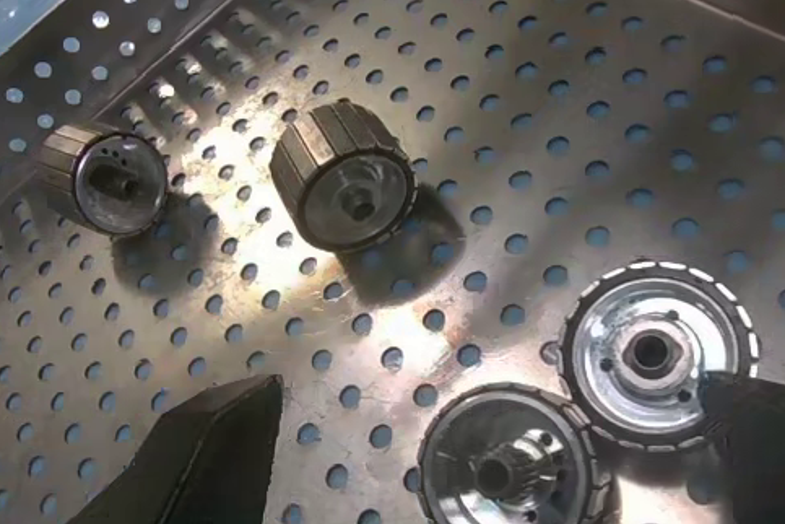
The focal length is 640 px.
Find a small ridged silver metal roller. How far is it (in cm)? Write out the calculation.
Location: (340, 168)
Endpoints: (307, 112), (378, 240)
Size in the image = √((378 − 307)² + (240 − 112)²) = 146 px
Physical size ≈ 3.8 cm
Depth = focal length × physical size ÷ size in the image = 640 × 3.8 ÷ 146 = 16.7 cm
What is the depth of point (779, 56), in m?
0.154
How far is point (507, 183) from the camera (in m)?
0.171
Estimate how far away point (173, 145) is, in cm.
23.4
